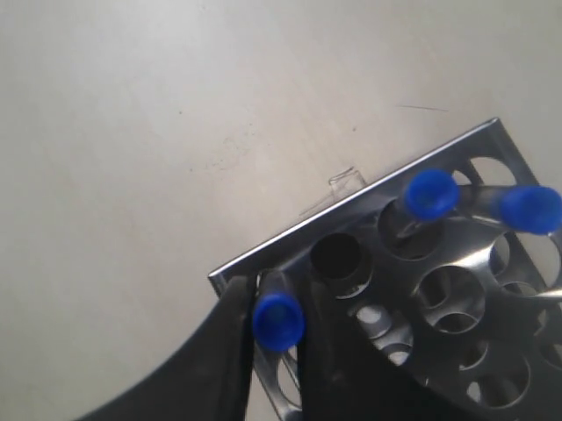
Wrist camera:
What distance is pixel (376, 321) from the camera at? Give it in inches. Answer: 5.6 inches
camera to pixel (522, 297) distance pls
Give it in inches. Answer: 5.3 inches
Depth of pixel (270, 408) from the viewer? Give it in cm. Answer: 22.5 centimeters
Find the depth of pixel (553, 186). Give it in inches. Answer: 8.6 inches
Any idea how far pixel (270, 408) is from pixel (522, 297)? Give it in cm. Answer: 14.3 centimeters
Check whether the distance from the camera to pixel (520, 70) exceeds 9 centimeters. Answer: Yes
